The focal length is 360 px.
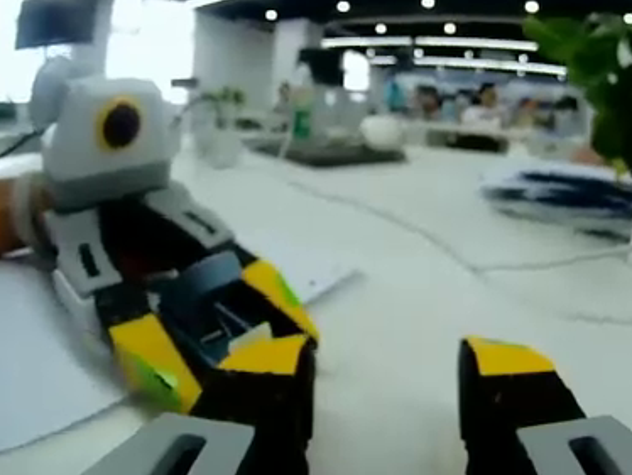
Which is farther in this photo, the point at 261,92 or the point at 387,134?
the point at 261,92

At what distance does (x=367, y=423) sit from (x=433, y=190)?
420mm

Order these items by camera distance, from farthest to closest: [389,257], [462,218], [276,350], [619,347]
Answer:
1. [462,218]
2. [389,257]
3. [619,347]
4. [276,350]

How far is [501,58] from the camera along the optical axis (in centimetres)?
433.4

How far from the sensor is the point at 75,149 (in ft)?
0.473

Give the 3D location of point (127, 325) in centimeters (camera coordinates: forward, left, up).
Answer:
(12.5, 7.5, -3.7)

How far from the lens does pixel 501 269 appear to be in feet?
0.814

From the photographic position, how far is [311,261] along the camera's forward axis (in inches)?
10.63

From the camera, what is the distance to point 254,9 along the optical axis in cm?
523.2

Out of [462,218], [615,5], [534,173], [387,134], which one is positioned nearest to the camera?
[462,218]

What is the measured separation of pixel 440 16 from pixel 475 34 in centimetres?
62.1

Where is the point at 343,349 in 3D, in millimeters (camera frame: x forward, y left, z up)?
(173, -12, -56)

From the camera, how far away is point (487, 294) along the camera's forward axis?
0.700ft

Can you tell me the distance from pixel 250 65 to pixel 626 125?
20.641 ft

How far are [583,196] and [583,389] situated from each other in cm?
35.4

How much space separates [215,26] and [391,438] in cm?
606.2

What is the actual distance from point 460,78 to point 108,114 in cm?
523.8

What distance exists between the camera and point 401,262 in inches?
10.57

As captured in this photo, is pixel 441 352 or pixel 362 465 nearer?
pixel 362 465

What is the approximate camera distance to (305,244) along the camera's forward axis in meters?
0.304

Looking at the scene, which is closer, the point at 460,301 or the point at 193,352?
the point at 193,352

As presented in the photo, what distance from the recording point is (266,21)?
5.583 meters

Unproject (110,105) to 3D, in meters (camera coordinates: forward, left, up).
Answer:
(0.150, 0.106, 0.059)
